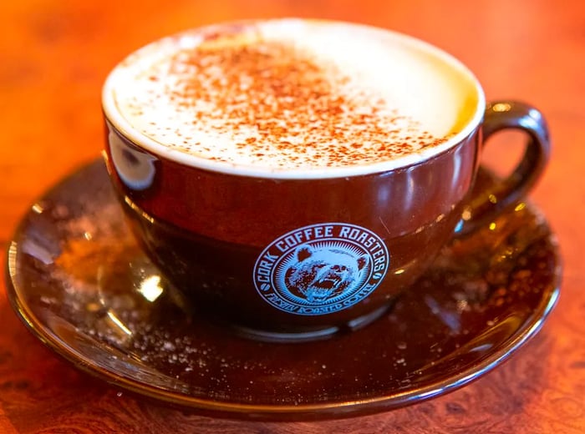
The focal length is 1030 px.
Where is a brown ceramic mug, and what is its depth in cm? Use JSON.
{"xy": [303, 166], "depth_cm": 26.3}
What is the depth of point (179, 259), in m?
0.28
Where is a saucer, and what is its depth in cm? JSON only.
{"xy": [270, 378], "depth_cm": 27.8}
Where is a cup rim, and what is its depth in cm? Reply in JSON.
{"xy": [299, 171], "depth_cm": 25.7}
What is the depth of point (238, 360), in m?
0.29
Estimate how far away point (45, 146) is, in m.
0.40
